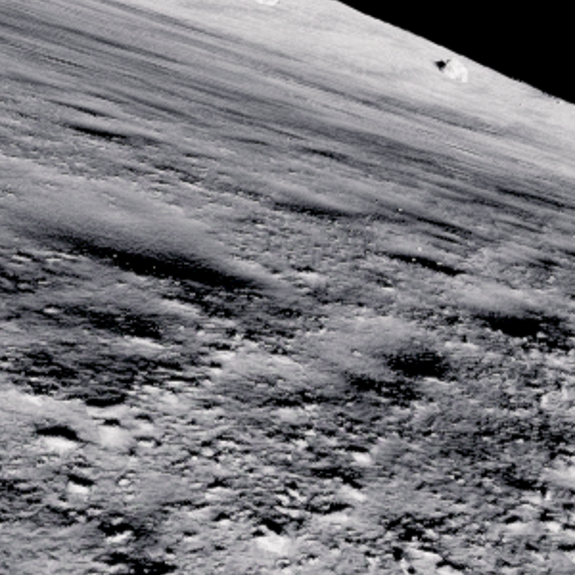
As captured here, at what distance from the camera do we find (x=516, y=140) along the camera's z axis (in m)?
40.7

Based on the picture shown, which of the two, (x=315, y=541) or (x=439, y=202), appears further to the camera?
(x=439, y=202)

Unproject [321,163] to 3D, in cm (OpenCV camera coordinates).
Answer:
(48, -170, 816)

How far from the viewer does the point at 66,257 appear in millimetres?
3020

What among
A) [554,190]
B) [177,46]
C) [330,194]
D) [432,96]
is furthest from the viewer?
[432,96]

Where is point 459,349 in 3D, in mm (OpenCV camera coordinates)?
(955, 328, 3353)

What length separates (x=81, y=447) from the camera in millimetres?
1862

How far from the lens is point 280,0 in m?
72.8

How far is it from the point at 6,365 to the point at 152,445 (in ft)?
1.86

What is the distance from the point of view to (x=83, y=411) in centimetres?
201

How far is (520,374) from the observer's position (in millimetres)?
3270

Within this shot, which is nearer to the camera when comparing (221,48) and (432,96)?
(221,48)

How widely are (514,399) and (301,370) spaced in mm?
1105

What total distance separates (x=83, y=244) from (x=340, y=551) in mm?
2102

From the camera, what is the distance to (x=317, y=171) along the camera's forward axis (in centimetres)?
748

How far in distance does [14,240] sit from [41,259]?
0.22 meters

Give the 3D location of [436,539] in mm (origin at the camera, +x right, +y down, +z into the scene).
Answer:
(451, 733, 1886)

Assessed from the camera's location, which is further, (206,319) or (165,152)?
(165,152)

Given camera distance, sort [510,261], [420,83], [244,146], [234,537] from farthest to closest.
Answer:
[420,83] > [244,146] > [510,261] > [234,537]

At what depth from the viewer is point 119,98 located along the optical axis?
8184 mm

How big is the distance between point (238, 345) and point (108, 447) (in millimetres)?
871

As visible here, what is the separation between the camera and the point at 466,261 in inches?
210

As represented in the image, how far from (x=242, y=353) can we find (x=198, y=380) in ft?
1.05
